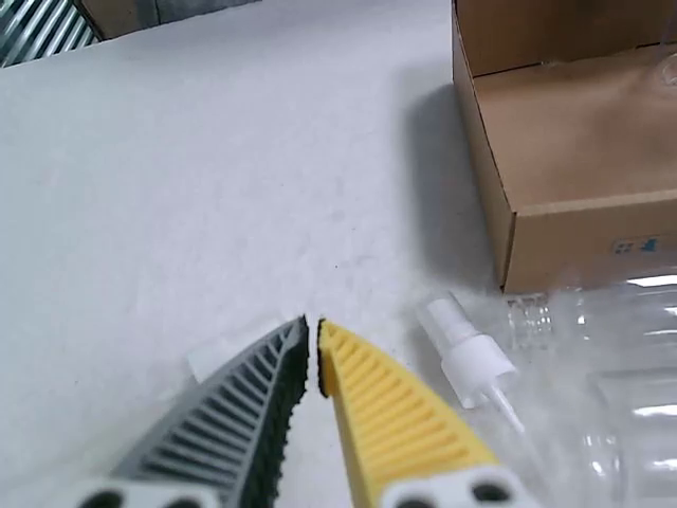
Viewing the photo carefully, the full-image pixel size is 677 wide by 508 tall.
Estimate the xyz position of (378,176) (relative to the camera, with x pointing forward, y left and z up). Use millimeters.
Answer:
(242, -25, 37)

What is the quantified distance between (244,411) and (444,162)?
0.584 ft

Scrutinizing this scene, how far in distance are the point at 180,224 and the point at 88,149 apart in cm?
9.9

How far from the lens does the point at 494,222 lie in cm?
18.9

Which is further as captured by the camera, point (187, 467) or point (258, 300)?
point (258, 300)

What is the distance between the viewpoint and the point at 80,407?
0.663 feet

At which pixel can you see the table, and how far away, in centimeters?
(212, 159), 27.0 centimeters

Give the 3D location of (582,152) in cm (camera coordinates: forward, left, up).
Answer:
(22.5, -11.8, 4.5)

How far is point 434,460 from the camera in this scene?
0.084 metres

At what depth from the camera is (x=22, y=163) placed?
298 mm

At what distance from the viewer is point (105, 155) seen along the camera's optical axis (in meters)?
0.290

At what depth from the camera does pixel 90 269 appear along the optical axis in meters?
0.243

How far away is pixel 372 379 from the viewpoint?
10.7 cm

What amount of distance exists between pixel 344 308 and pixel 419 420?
112 mm

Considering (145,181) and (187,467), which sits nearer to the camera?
(187,467)

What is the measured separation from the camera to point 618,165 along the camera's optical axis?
0.715 ft

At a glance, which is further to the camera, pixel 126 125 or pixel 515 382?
pixel 126 125

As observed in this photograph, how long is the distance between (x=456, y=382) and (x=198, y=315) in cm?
11.6
